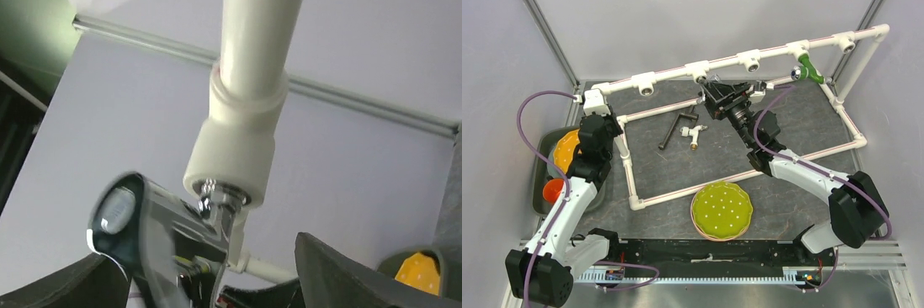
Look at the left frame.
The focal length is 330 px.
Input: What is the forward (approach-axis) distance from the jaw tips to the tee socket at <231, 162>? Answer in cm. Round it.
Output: 2cm.
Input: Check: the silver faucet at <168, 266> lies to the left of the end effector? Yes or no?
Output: Yes.
